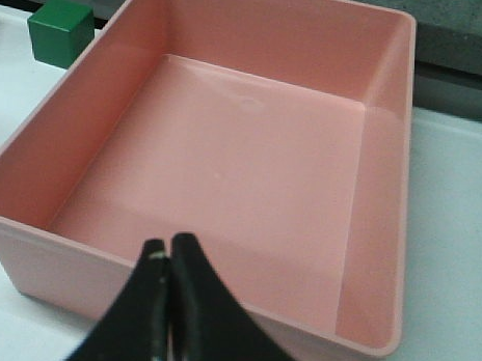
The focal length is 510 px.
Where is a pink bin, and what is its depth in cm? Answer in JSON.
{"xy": [234, 112], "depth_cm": 49.5}
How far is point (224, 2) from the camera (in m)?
0.493
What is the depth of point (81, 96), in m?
0.390
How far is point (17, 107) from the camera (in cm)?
49.0
